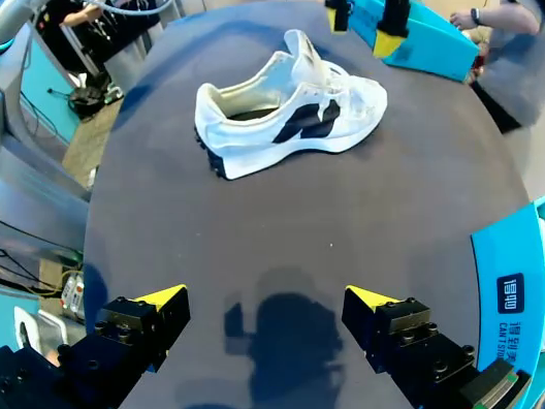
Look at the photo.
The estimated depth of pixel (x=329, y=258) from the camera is 247 millimeters.
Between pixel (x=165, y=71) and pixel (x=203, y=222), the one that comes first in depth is pixel (x=203, y=222).
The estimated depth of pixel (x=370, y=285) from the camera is 231 millimeters.
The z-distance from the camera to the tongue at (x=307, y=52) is 220 millimeters.
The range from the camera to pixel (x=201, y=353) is 211 millimeters.
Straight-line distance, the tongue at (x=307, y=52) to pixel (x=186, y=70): 337 millimeters.
